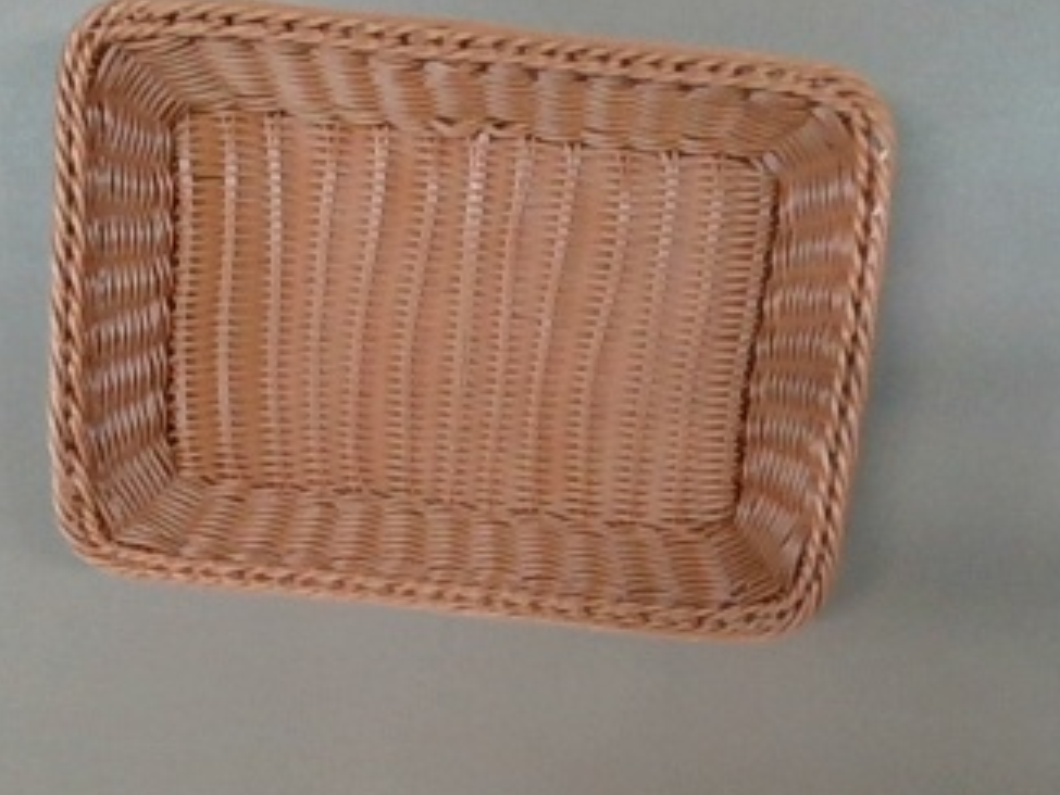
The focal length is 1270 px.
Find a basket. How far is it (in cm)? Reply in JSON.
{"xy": [448, 314], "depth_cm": 58.9}
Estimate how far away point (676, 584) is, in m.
0.573
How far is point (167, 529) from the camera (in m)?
0.574
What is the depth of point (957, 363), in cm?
59.3
